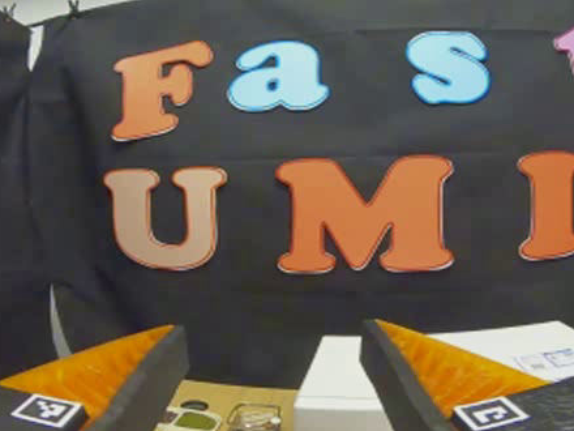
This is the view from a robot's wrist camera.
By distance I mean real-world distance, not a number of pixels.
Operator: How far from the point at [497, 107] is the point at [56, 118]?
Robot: Around 1.183 m.
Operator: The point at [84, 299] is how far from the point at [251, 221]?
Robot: Around 0.541 m.
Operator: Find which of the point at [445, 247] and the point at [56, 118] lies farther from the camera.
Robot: The point at [56, 118].
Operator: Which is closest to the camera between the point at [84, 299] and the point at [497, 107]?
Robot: The point at [497, 107].
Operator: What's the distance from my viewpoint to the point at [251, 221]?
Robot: Around 0.929 m.
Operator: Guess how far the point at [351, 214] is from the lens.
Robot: Around 0.894 m.
